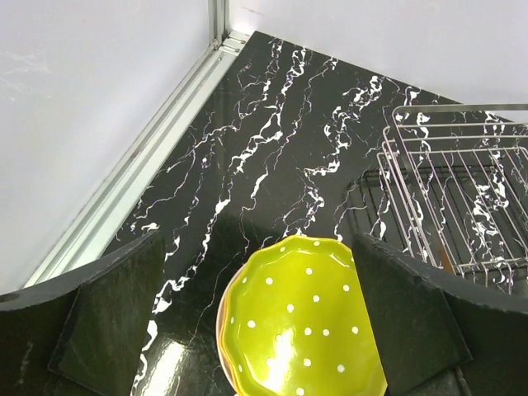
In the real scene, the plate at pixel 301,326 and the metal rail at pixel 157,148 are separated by 352 mm, point to point.
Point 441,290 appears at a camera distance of 80 mm.
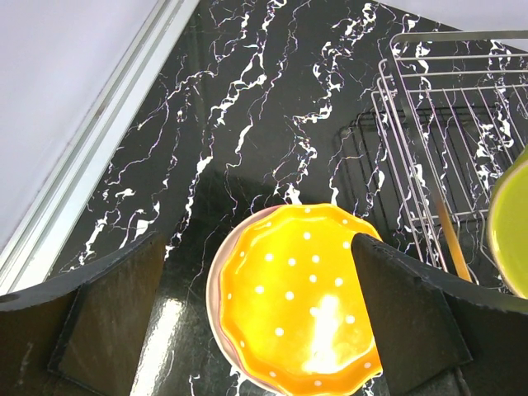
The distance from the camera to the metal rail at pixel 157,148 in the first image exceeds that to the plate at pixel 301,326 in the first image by 167 mm.
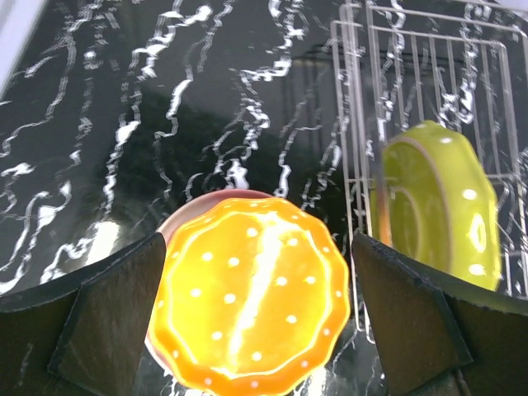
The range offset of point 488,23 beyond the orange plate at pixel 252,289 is 167 mm.
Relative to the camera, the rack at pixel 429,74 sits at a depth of 450 mm.
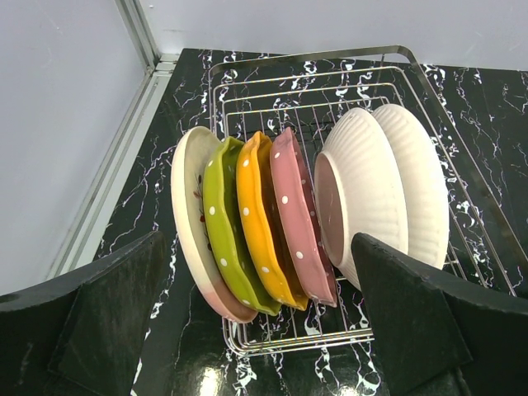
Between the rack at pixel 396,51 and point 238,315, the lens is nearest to point 238,315.
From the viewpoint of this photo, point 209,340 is 394 mm away.
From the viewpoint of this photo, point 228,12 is 598 mm away.
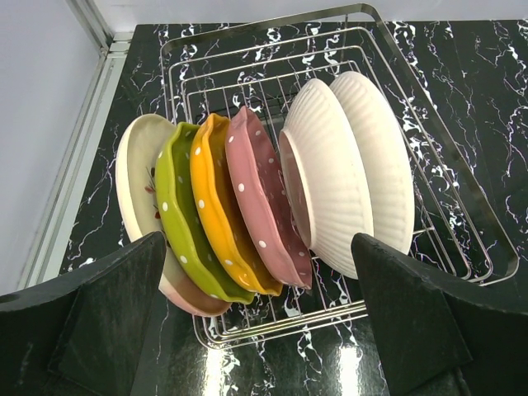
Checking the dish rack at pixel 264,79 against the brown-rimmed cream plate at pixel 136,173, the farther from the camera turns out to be the dish rack.
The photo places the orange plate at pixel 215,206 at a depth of 247 mm.
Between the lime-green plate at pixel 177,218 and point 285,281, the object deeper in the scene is point 285,281.
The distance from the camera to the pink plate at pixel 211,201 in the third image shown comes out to 328 mm.
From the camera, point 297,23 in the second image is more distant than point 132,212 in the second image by 135 mm.
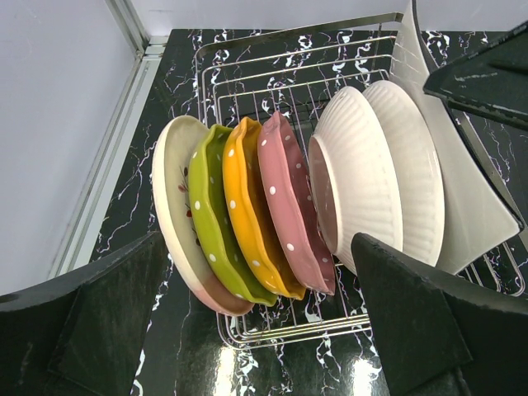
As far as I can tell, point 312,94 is 543 mm from the camera.
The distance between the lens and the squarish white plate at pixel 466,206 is 215 mm.
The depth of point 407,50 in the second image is 530 mm.
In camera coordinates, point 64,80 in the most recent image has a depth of 489 mm.
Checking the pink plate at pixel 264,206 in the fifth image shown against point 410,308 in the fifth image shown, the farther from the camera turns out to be the pink plate at pixel 264,206 in the fifth image shown.
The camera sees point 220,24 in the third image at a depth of 365 mm.
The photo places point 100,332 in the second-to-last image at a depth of 90 mm.
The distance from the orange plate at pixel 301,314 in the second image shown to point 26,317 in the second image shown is 303 mm.
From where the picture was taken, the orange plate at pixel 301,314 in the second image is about 337 mm away.
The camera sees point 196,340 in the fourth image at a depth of 394 mm.
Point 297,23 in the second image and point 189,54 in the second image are 188 mm apart.
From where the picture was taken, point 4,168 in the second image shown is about 361 mm away.
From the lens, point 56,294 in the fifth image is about 77 mm away.
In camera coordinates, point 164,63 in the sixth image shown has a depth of 607 mm.
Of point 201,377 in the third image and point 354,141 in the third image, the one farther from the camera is point 354,141 in the third image.
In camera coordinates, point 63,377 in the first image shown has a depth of 74 mm.
